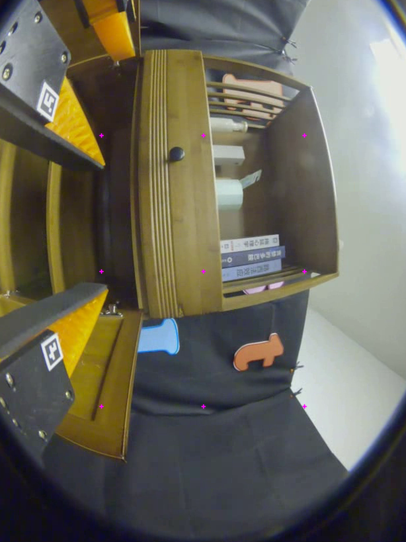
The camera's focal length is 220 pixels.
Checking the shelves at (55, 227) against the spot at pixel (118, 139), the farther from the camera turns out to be the spot at pixel (118, 139).
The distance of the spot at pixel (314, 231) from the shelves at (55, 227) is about 84.9 centimetres.
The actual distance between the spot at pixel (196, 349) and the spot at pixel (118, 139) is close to 87.2 centimetres.
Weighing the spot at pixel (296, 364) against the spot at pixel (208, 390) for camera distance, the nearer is the spot at pixel (208, 390).
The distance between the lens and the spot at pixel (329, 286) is 234.6 centimetres.
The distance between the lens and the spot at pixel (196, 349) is 86.2 centimetres.
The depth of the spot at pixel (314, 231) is 62.7 centimetres.
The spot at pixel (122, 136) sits 56.1 centimetres from the camera.
